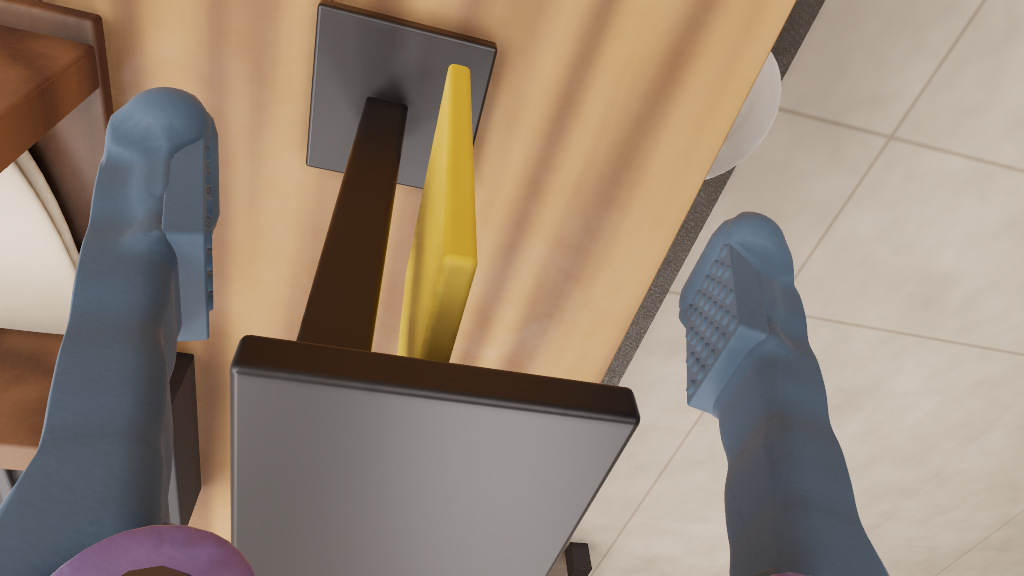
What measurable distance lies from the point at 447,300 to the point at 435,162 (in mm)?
83

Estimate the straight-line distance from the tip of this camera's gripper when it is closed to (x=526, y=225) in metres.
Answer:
0.23

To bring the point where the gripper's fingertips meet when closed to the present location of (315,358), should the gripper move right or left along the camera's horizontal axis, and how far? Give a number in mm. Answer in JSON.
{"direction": "left", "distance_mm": 29}

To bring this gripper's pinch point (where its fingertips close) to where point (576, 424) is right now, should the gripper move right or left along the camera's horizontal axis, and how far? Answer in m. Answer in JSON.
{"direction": "right", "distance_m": 0.020}

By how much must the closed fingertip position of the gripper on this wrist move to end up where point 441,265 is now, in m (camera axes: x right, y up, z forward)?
(-0.008, -0.011, 0.004)

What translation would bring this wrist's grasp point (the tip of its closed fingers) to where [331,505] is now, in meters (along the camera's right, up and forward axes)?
(-0.032, -0.064, 0.004)

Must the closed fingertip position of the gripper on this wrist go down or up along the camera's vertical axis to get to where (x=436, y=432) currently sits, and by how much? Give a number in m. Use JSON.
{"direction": "down", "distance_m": 0.045}

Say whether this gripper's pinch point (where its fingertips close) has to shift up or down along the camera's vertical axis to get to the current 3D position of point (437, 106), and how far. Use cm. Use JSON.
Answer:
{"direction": "up", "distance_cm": 7.0}

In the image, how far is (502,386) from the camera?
0.409 feet

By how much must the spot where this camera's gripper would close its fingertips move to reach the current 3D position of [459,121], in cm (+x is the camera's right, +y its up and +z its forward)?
(-0.8, 3.4, 5.6)

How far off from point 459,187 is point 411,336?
5.1cm

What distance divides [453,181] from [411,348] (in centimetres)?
5.0

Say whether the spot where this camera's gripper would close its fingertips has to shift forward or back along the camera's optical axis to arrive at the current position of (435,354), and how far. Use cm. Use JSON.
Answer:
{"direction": "forward", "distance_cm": 1.9}

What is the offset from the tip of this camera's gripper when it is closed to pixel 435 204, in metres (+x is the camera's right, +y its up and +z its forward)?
(-0.014, 0.008, 0.047)

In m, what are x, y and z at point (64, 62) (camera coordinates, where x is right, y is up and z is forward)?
(-0.181, 0.091, 0.255)

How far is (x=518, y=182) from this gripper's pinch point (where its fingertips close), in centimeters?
21.1

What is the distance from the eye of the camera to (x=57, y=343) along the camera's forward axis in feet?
1.12

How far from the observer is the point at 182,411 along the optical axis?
39.8cm

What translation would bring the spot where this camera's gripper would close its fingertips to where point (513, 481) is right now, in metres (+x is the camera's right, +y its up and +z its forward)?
(0.008, -0.058, 0.003)

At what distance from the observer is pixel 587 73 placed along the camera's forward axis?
12.06 inches
